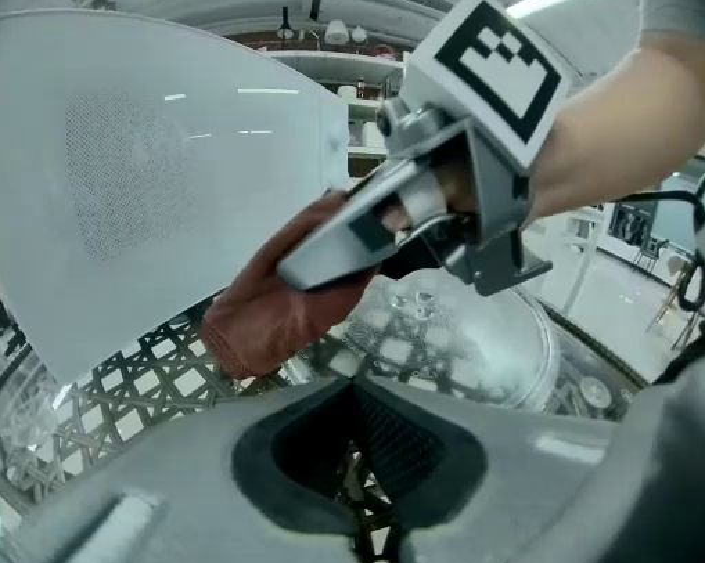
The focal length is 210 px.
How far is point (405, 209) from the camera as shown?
9.6 cm

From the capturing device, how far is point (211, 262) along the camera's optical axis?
0.585 ft

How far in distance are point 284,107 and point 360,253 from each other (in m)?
0.231

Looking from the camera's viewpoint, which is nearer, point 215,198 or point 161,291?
point 161,291

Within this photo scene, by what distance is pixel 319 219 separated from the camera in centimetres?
12.6

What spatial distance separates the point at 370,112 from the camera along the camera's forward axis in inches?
65.57

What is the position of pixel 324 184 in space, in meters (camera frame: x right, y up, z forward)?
(-0.044, 0.156, 0.317)

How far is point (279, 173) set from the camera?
0.228 meters

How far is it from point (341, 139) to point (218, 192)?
25.1 centimetres

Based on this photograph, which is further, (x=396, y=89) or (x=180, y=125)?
(x=396, y=89)

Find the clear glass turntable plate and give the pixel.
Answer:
[492, 343]

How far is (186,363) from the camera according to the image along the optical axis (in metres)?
0.145

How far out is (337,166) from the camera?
13.20 inches

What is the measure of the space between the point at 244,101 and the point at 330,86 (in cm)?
251.6

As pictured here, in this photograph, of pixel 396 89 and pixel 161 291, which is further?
pixel 396 89

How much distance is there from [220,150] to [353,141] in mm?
1832

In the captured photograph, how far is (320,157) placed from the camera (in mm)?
289

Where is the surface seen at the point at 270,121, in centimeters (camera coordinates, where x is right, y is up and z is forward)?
(-9.1, 17.9, 19.0)
